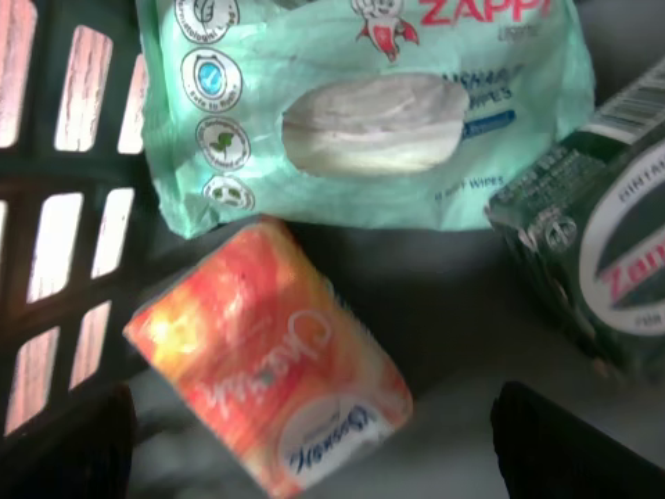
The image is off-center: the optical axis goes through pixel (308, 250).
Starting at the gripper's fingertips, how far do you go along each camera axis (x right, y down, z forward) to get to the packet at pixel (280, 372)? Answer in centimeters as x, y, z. [-0.7, 0.1, 3.2]
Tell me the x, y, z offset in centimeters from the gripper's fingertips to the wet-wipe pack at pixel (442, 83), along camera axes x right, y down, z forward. [3.1, -7.1, 0.6]
